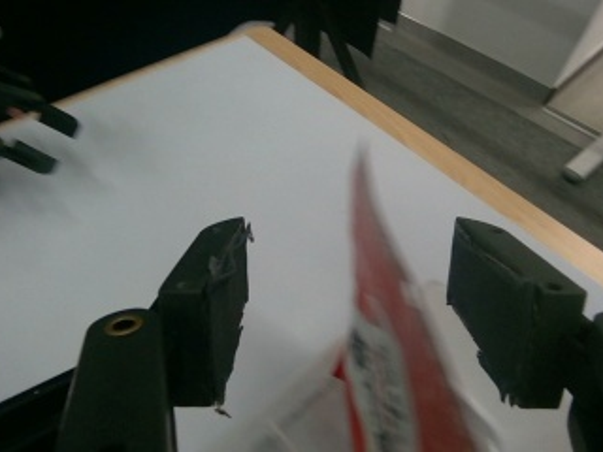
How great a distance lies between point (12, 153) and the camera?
384 millimetres

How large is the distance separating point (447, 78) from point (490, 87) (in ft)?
0.585

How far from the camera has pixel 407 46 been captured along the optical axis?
1.809 m

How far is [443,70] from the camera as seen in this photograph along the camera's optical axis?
1.721m

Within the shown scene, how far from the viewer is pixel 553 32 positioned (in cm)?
141.5

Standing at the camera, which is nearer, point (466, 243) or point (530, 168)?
point (466, 243)

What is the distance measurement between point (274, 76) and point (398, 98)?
1.157 m

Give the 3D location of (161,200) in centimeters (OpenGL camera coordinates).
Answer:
(-14.9, 2.7, -44.0)

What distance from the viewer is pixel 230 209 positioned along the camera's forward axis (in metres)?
0.435

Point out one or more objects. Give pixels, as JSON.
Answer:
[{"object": "pouch", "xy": [387, 321]}]

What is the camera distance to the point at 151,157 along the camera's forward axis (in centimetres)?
47.7

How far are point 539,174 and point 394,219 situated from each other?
3.989 feet

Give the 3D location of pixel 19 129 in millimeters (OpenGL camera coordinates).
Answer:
(-336, 116, -496)

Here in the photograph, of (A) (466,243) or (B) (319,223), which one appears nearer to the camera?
(A) (466,243)

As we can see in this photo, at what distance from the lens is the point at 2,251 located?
0.398 metres

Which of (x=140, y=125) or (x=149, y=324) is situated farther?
(x=140, y=125)

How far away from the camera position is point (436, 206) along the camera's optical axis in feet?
1.468

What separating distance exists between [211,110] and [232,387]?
1.138 ft
